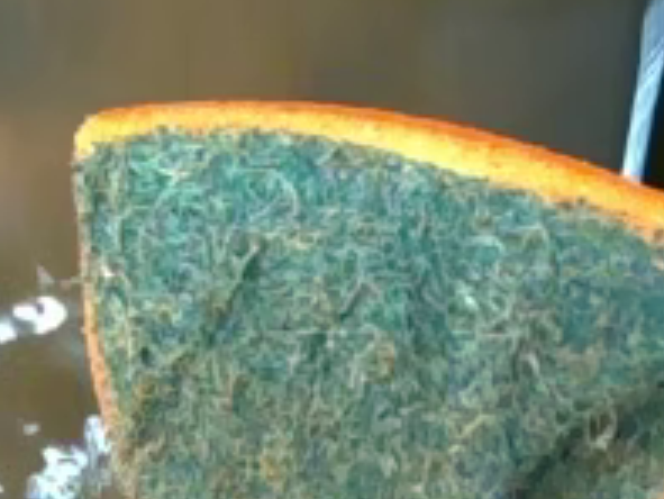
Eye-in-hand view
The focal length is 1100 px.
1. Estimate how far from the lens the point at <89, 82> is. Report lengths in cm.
It's about 19.3 cm away.
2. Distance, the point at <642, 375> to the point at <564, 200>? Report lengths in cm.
Approximately 1.4 cm.
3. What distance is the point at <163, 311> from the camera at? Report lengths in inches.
About 3.3 in from the camera.
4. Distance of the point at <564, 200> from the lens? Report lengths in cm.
Looks like 8.3 cm.
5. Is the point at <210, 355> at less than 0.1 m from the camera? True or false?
True.
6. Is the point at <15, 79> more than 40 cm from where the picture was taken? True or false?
False.
